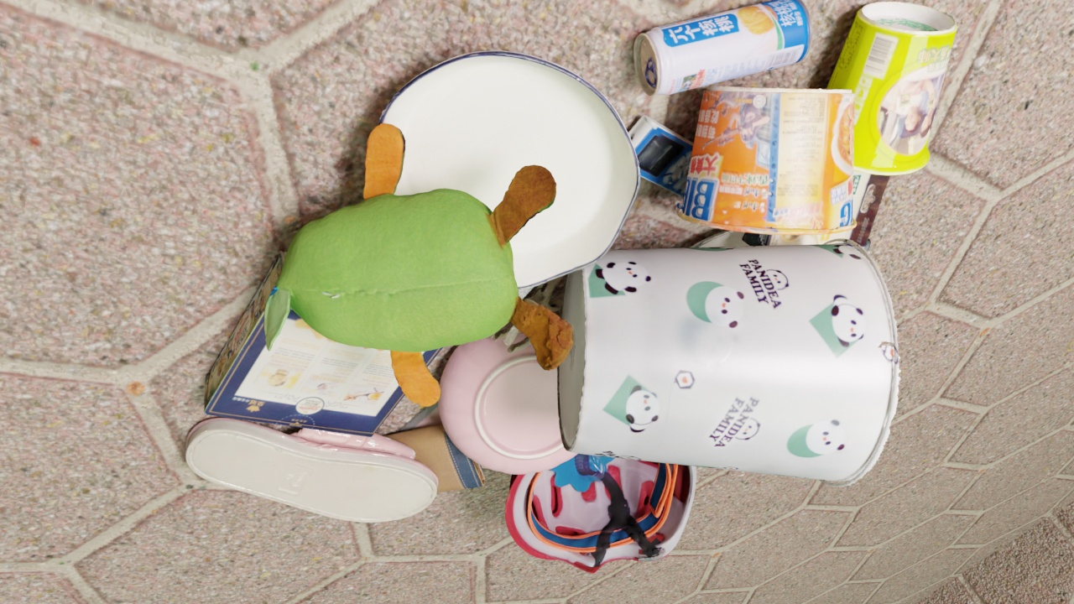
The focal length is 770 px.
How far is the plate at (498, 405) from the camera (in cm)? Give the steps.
Opposite edges: (504, 336), (504, 473)
Physical span ≈ 14.8 cm
Span in the image = 473 − 336 = 137 px
Distance = focal length × physical span ÷ span in the image = 770 × 14.8 ÷ 137 = 83.2 cm
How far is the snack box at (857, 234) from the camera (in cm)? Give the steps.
Opposite edges: (741, 238), (870, 240)
Physical span ≈ 13.0 cm
Span in the image = √((870 − 741)² + (240 − 238)²) = 129 px
Distance = focal length × physical span ÷ span in the image = 770 × 13.0 ÷ 129 = 77.6 cm
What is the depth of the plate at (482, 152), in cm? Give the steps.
Opposite edges: (407, 83), (613, 243)
Physical span ≈ 20.7 cm
Span in the image = √((613 − 407)² + (243 − 83)²) = 261 px
Distance = focal length × physical span ÷ span in the image = 770 × 20.7 ÷ 261 = 61.1 cm
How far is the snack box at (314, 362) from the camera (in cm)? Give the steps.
Opposite edges: (235, 326), (387, 418)
Physical span ≈ 17.1 cm
Span in the image = √((387 − 235)² + (418 − 326)²) = 178 px
Distance = focal length × physical span ÷ span in the image = 770 × 17.1 ÷ 178 = 74.0 cm
